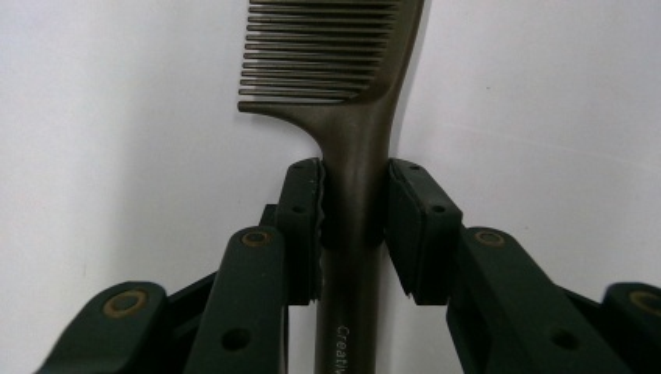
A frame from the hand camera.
- What is the depth value of the spot at pixel [452, 128]? No need to be exact. Reply in plain English.
- Close to 11 cm.
- depth of the dark comb near [354, 165]
No need to be exact. Reply in plain English.
- Its depth is about 9 cm.
- How far is the dark comb near [354, 165] from the spot at pixel [136, 192]? No need to be exact. Reply in plain English.
- Best guess: 7 cm.
- Depth to the spot at pixel [460, 64], please. No need to be exact. Reply in plain English.
- 11 cm, roughly.
- What's the depth of the spot at pixel [123, 209] in this frame? No need to be exact. Reply in plain English.
- The camera is 11 cm from the spot at pixel [123, 209].
- The spot at pixel [605, 142] from the spot at pixel [629, 223], distance? No need to be exact. Reply in plain English.
- Best guess: 3 cm.
- Looking at this photo, what's the depth of the spot at pixel [605, 142]? No need to be exact. Reply in plain English.
- Somewhere near 11 cm.
- Need depth of the spot at pixel [629, 223] from the camera. No need to be exact. Reply in plain English.
- The camera is 11 cm from the spot at pixel [629, 223].
